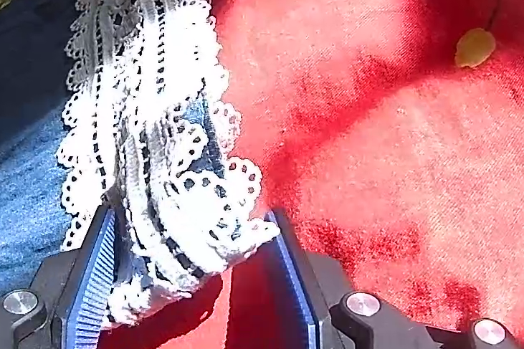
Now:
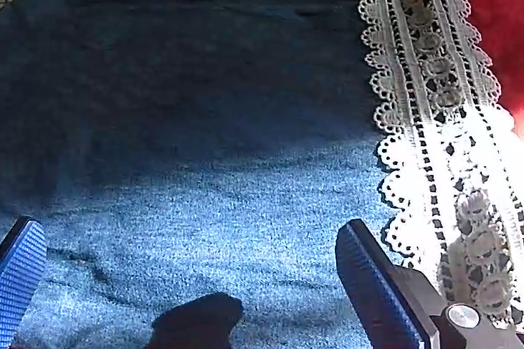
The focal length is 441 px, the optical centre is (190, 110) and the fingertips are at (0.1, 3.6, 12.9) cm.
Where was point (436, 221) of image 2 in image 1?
[101, 168]
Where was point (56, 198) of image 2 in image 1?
out of view
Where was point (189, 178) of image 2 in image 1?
out of view
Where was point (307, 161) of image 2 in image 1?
[13, 151]
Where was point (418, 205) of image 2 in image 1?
[85, 158]
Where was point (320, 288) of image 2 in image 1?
[13, 267]
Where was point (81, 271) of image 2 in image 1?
out of view
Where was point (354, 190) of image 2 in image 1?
[41, 163]
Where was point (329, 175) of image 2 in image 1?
[27, 156]
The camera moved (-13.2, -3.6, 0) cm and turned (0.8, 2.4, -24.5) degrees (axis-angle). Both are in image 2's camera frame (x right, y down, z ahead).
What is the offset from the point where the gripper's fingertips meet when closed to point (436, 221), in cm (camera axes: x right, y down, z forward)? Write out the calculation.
Same point in image 1: (101, 168)
Lens distortion: too large to triangulate
Depth ≈ 13.8 cm
Right of the camera ≈ 8.9 cm
Down from the camera ≈ 4.0 cm
From the fingertips = (right, down, depth) - fingertips = (8.9, 4.0, 13.8) - (0.1, 3.6, 12.9) = (8.8, 0.4, 0.9) cm
Between the fingers? no
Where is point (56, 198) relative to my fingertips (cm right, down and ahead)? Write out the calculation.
Same point in image 1: out of view, so can't triangulate
Depth ≈ 18.8 cm
Right of the camera ≈ -6.0 cm
Down from the camera ≈ 3.9 cm
From the fingertips = (right, down, depth) - fingertips = (-6.0, 3.9, 18.8) - (0.1, 3.6, 12.9) = (-6.1, 0.3, 5.9) cm
Between the fingers? no
